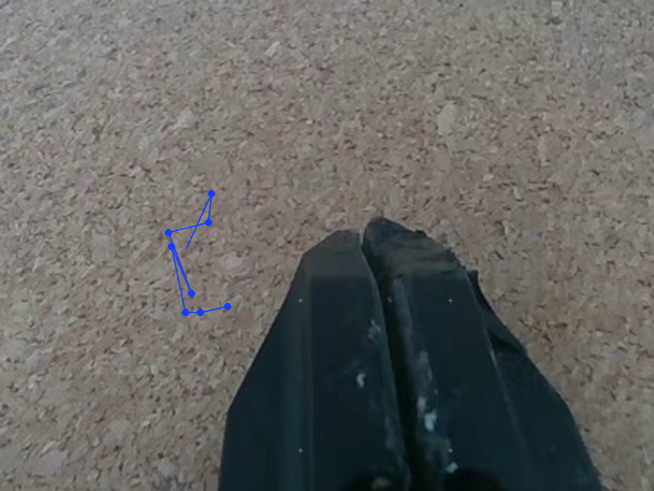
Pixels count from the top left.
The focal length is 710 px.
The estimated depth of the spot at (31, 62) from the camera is 0.149 m.
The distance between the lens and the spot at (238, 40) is 0.146 m.
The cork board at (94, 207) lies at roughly 0.122 m from the camera.
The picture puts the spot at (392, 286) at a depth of 0.077 m.
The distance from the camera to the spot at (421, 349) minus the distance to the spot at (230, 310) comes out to -0.040 m.
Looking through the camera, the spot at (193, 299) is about 0.109 m away.
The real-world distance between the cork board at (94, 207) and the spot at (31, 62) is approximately 0.049 m.
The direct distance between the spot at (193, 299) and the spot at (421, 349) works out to 0.051 m.
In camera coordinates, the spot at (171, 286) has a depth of 0.111 m.
